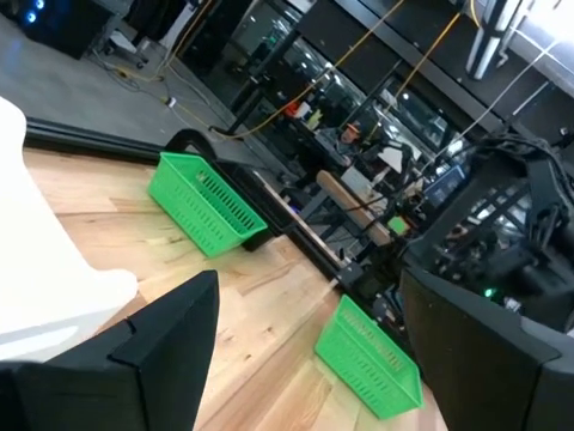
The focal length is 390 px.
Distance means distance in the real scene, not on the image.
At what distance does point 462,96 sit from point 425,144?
0.666 meters

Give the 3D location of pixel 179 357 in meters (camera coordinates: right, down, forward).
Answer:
(-0.021, 0.028, 0.074)

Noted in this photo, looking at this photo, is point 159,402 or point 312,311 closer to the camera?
point 159,402

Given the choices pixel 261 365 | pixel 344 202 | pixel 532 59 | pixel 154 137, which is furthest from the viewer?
pixel 532 59

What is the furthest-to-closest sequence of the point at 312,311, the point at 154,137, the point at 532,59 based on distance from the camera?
the point at 532,59 > the point at 154,137 > the point at 312,311

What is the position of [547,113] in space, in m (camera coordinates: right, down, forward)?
(2.762, -1.086, 4.187)

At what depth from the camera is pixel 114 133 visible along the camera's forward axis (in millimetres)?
2597

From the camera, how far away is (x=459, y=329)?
0.255 feet

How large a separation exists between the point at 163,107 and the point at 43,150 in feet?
11.999

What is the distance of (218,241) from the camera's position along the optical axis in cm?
47.9

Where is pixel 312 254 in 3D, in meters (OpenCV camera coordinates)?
(0.053, 0.082, 0.813)

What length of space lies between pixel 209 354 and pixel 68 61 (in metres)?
3.564

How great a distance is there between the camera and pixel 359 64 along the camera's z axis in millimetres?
4197

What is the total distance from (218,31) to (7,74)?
263.7 cm

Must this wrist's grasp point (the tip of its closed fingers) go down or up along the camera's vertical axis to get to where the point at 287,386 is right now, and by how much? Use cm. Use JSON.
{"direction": "down", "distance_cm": 16.4}

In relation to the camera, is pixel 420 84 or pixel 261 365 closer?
pixel 261 365

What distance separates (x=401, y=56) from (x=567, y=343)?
15.384ft

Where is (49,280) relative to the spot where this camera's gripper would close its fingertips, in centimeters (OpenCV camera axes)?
(-18.3, 2.8, 17.1)

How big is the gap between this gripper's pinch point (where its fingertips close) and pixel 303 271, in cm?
61.7

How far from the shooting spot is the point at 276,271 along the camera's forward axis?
0.635m

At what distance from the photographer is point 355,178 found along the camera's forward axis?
244.1 centimetres

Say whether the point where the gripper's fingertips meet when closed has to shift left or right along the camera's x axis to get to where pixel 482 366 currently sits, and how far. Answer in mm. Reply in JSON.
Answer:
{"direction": "right", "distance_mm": 29}

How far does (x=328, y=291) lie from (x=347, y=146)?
11.110 ft

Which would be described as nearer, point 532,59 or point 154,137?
point 154,137

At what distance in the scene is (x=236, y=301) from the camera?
0.472 metres

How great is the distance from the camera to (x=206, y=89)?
451.6 cm

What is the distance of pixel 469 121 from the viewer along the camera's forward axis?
13.581 feet
